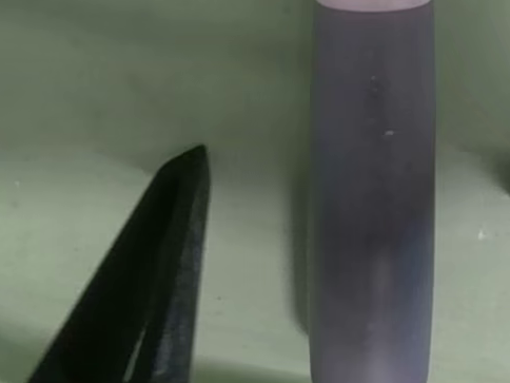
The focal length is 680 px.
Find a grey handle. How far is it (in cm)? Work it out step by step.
Location: (373, 158)
Edge pixels: (309, 212), (433, 215)
Apparent span = √((433 − 309)² + (215 − 212)²) = 124 px
True span ≈ 2.1 cm
Distance from the camera = focal length × true span ÷ apparent span = 680 × 2.1 ÷ 124 = 11.5 cm
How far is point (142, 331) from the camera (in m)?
0.088
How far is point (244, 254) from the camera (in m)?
0.134
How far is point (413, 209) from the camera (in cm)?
11.1
